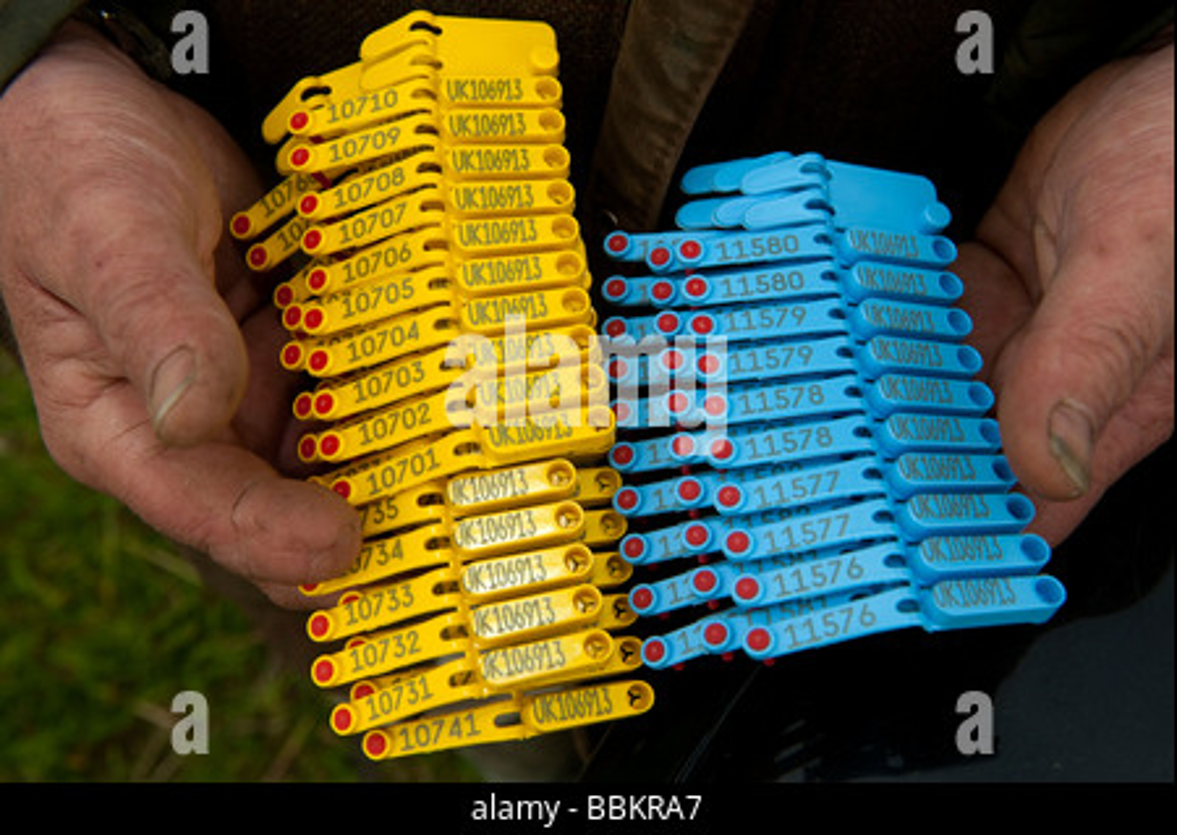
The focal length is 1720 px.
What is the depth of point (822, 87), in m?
0.468
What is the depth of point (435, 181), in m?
0.430
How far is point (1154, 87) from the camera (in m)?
0.411
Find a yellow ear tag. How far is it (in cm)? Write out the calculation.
Location: (469, 45)
Endpoints: (364, 40), (558, 53)
Apparent size = √((558 - 364)² + (53 - 40)²) = 194 px
Real size ≈ 5.0 cm
Depth = focal length × real size / apparent size = 1720 × 5.0 / 194 = 44.3 cm
